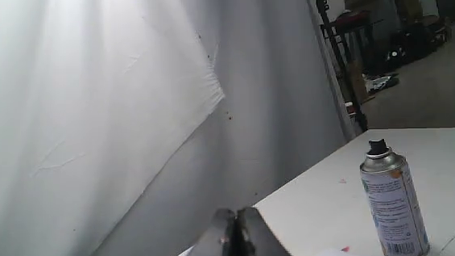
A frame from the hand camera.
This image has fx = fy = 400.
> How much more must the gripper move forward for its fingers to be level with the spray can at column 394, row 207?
Something like 34.5 cm.
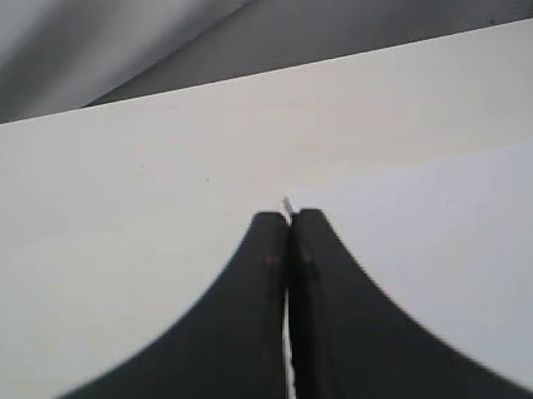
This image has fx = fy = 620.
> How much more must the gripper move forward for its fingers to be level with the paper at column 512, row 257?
Something like 24.6 cm.
